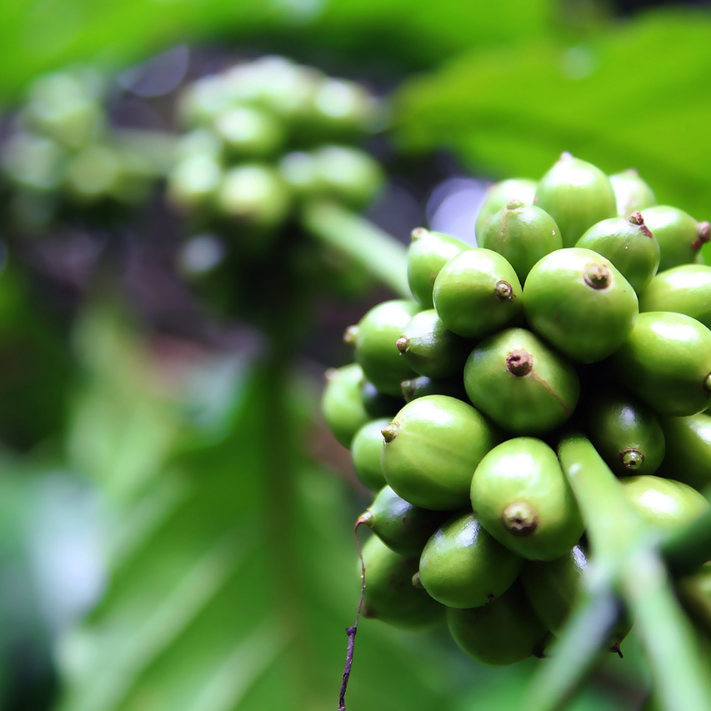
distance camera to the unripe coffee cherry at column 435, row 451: 13.6 cm
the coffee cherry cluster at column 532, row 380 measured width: 4.1 cm
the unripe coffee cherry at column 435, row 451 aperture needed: 1.2 cm
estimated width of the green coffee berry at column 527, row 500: 1.3 cm
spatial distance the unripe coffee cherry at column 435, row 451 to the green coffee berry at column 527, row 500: 1.2 cm
